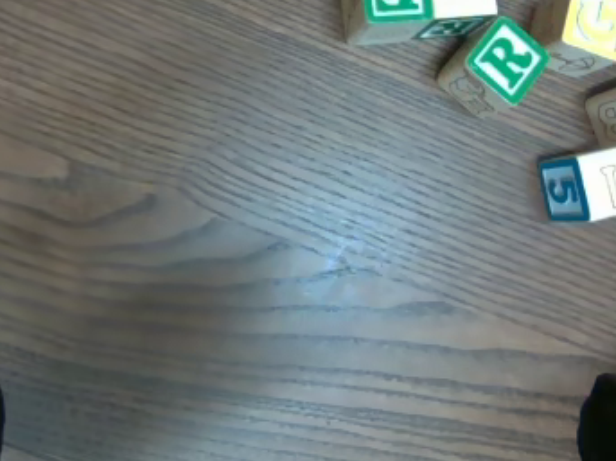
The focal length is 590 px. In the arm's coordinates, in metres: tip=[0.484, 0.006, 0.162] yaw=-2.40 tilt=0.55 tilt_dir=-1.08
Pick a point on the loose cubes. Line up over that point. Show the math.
Loose cubes: at (591, 112)
Spot straight below the gripper: (211, 303)
Error right in the picture ≈ 0.184 m
Error up in the picture ≈ 0.092 m
Picture right, in the arm's axes = (cos(yaw), sin(yaw)) = (cos(-2.40), sin(-2.40)) = (-0.737, -0.675)
Picture up, in the arm's axes = (-sin(yaw), cos(yaw)) = (0.675, -0.737)
Move = error right · picture right + error up · picture up = 0.184 · (-0.737, -0.675) + 0.092 · (0.675, -0.737) = (-0.074, -0.192) m
Goal = tip + move = (0.484, 0.006) + (-0.074, -0.192) = (0.410, -0.186) m
Distance to move = √((-0.074)² + (-0.192)²) = 0.206 m
Lined up to begin with (within 0.02 m)? 0.206 ≥ 0.02, so no
